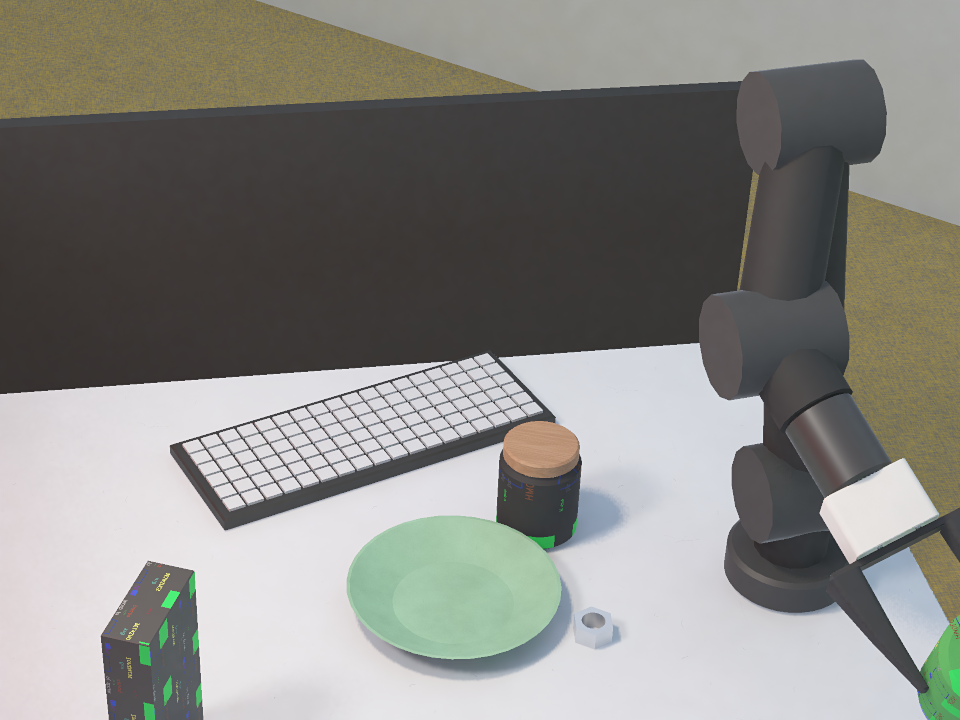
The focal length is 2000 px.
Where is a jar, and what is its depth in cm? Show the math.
Position in the image: (540, 482)
Opposite edges: (535, 541), (542, 421)
Size in the image = √((542 − 535)² + (541 − 421)²) = 120 px
True size ≈ 11.0 cm
Distance = focal length × true size / size in the image = 2000 × 11.0 / 120 = 183.3 cm
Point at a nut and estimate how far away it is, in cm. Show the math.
Position in the image: (590, 634)
Opposite edges: (573, 627), (612, 627)
Size in the image = 612 − 573 = 39 px
True size ≈ 3.4 cm
Distance = focal length × true size / size in the image = 2000 × 3.4 / 39 = 174.4 cm
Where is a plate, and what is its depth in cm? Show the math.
Position in the image: (453, 587)
Opposite edges: (346, 587), (560, 587)
Size in the image = 560 − 346 = 214 px
True size ≈ 18.9 cm
Distance = focal length × true size / size in the image = 2000 × 18.9 / 214 = 176.6 cm
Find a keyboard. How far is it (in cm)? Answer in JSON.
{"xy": [356, 438], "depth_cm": 194.5}
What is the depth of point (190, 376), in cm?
231.4
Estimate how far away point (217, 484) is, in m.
1.879
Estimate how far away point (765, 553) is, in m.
1.790
